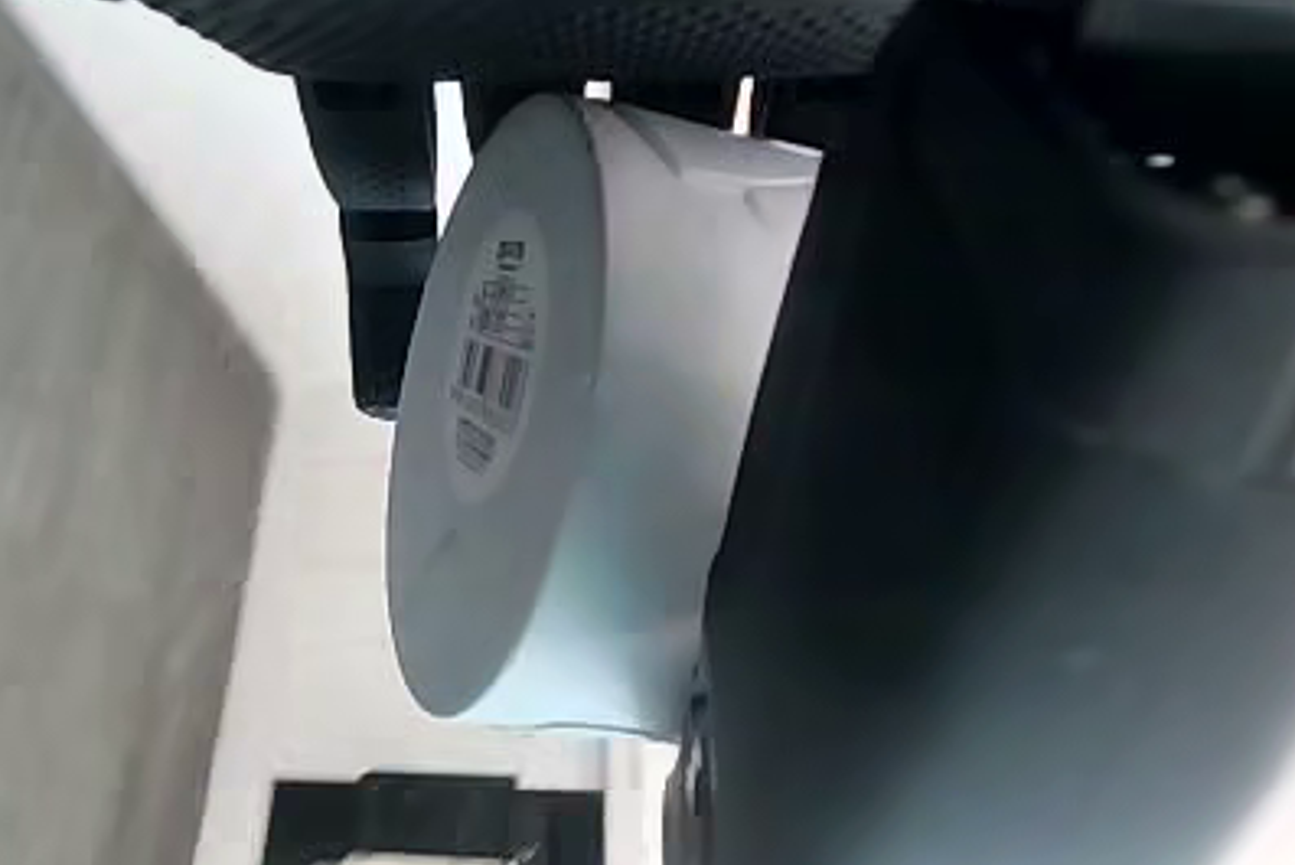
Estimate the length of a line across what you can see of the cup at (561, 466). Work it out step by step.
Real size ≈ 5.6 cm
Endpoints: (497, 724), (649, 113)
Size in pixels = √((649 − 497)² + (724 − 113)²) = 630 px
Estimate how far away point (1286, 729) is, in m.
0.05
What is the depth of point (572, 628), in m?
0.08
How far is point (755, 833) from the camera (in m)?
0.06
